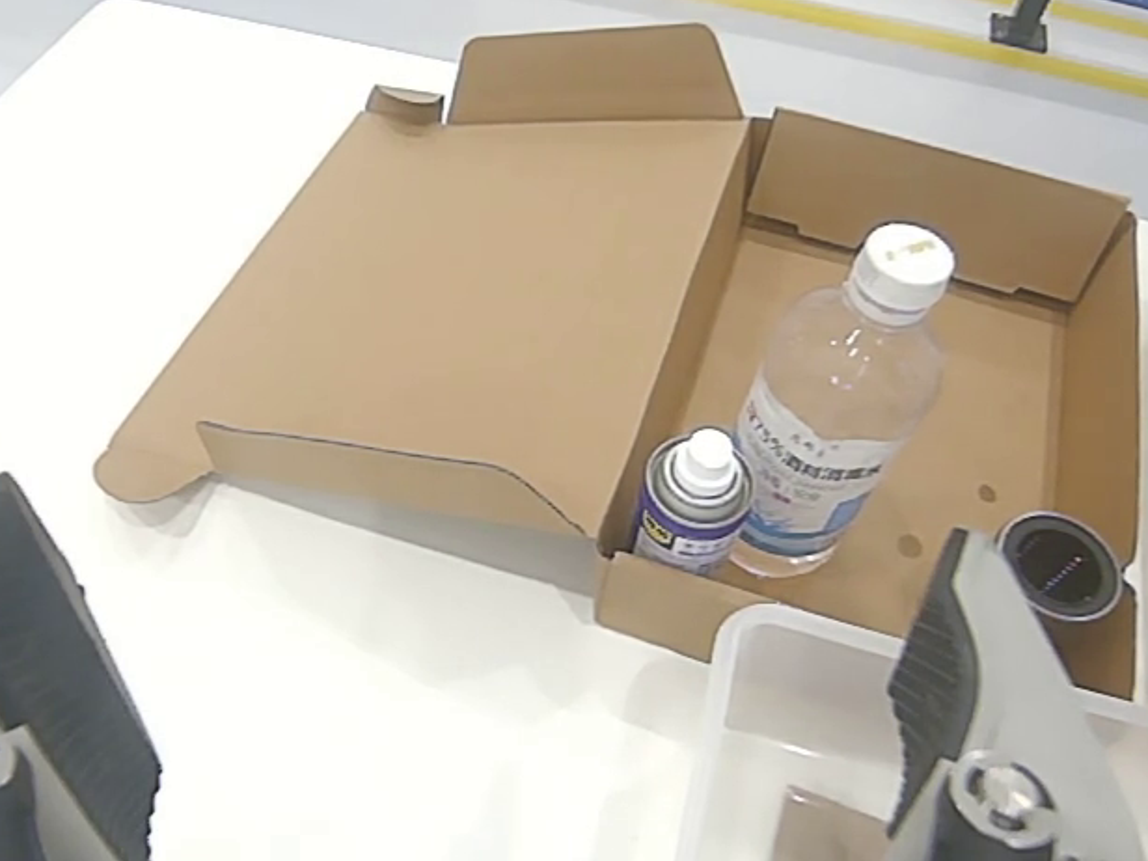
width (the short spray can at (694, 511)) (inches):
1.6
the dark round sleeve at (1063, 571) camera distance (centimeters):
36.2
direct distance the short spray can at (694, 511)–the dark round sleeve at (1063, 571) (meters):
0.161
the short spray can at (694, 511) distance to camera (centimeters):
34.3
